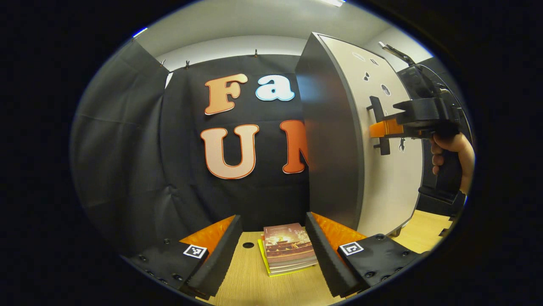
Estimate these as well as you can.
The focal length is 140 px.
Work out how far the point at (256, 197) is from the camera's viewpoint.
67.1 centimetres.
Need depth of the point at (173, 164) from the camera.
Approximately 60.6 centimetres.
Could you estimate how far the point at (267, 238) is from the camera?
41.4 centimetres or so.
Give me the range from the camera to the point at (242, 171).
About 66.8 centimetres.
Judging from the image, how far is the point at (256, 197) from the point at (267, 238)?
Roughly 28.2 centimetres in a straight line.
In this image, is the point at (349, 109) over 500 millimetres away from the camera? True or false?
false
